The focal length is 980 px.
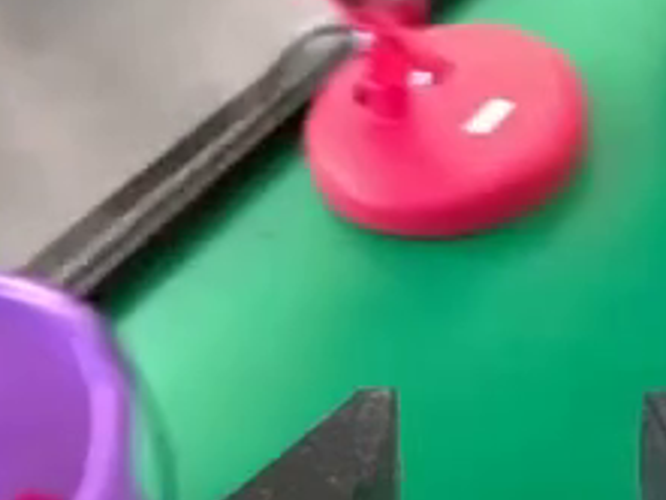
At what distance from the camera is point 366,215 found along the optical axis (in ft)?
1.603

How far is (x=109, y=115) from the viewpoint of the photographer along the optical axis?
85.03 inches

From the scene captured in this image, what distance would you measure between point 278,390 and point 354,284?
6.6 centimetres

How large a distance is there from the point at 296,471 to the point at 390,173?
40.8 centimetres

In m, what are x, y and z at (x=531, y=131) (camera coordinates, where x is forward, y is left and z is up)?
(0.479, -0.100, 0.059)

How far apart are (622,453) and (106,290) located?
10.61 inches

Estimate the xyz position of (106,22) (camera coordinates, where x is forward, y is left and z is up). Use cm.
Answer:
(244.2, 54.0, 55.2)

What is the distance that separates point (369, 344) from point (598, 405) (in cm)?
10.9

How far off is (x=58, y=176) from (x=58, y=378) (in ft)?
5.872

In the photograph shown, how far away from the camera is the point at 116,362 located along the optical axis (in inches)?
11.49

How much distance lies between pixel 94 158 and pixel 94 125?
120 millimetres

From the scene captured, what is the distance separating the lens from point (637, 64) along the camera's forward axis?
535 millimetres

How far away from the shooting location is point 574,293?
0.437 m

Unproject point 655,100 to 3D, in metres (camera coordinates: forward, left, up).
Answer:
(0.511, -0.174, 0.080)

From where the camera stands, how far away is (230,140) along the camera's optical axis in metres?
0.551

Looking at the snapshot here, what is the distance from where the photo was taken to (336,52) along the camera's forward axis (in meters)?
0.582

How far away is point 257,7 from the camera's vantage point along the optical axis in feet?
7.599

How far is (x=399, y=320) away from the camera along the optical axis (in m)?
0.453
